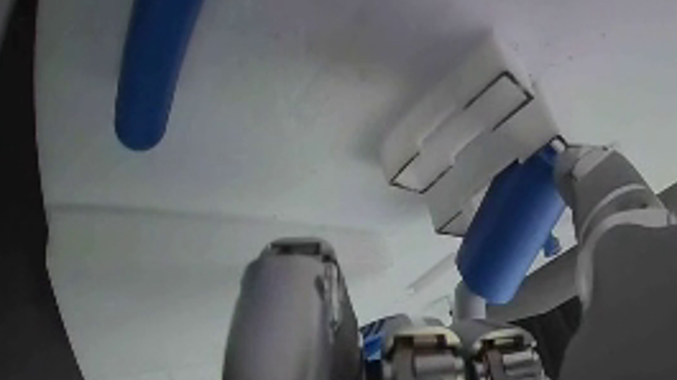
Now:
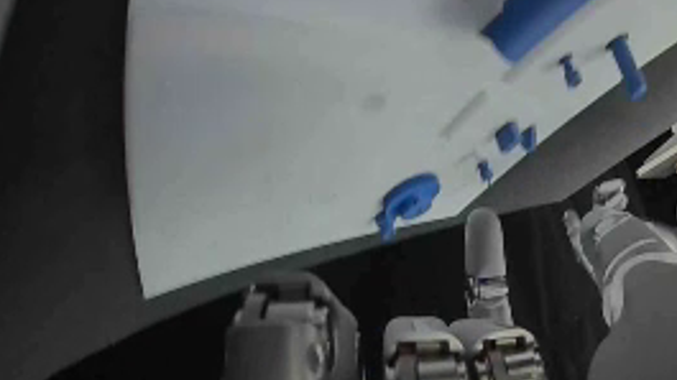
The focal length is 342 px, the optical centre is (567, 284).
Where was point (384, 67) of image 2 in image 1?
[338, 247]
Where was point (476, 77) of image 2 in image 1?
[444, 246]
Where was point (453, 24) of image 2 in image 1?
[413, 207]
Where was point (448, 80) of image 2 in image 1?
[412, 250]
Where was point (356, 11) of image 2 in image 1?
[297, 204]
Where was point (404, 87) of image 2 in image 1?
[363, 260]
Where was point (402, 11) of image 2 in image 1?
[351, 201]
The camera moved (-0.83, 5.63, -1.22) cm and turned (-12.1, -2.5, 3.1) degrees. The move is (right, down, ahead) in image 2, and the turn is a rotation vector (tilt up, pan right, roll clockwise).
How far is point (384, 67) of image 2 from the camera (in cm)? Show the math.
Same point in image 1: (338, 247)
Lens distortion: too large to triangulate
Depth by eye ≈ 15.9 cm
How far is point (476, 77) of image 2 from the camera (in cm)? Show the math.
Same point in image 1: (444, 246)
Lens distortion: too large to triangulate
Depth by eye ≈ 21.8 cm
